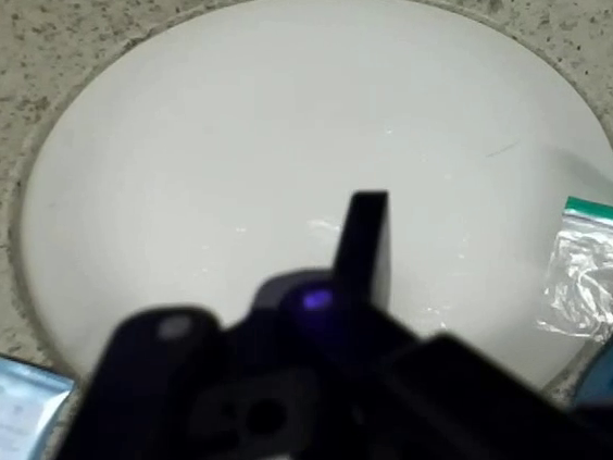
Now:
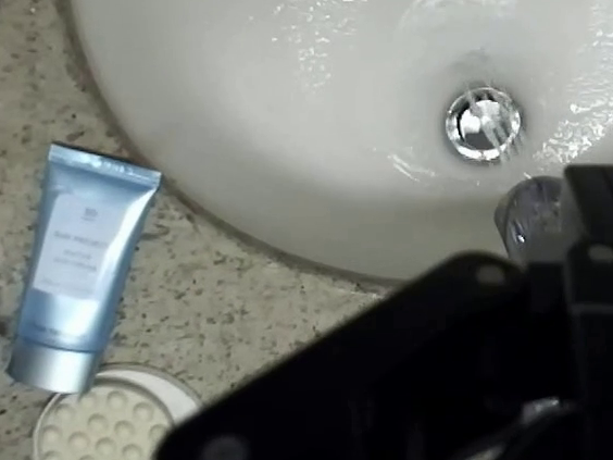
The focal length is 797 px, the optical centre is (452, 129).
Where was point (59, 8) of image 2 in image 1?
[10, 259]
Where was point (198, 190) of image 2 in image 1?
hidden
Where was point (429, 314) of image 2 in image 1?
on the gripper
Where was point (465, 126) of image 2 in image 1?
hidden
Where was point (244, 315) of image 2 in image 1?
out of view
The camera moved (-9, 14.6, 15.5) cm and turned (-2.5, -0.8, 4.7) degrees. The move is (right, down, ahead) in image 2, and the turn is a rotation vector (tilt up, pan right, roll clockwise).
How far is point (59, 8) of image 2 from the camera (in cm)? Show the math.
Same point in image 1: (10, 259)
Lens distortion: small
Without the rotation = (10, 259) rotated by (2.5, 0.8, -4.7) degrees = (38, 257)
Disparity in y = 257 - 8 = 249 px
Pixels from centre = 257 - 129 = 128 px
Depth = (focal length * move down - pixels from centre * move ahead) / disparity = (797 * 14.6 - 128 * 15.5) / 249 = (11636.2 - 1984) / 249 = 9652.2 / 249 = 38.8 cm
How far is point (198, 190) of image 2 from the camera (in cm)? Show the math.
Same point in image 1: hidden, so can't triangulate
Estimated depth: about 41.7 cm
